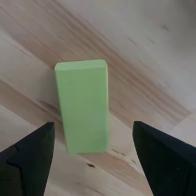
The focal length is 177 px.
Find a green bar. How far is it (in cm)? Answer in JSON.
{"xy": [82, 106], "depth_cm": 10.9}
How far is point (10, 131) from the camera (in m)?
0.135
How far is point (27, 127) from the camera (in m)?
0.133
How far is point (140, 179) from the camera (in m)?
0.157
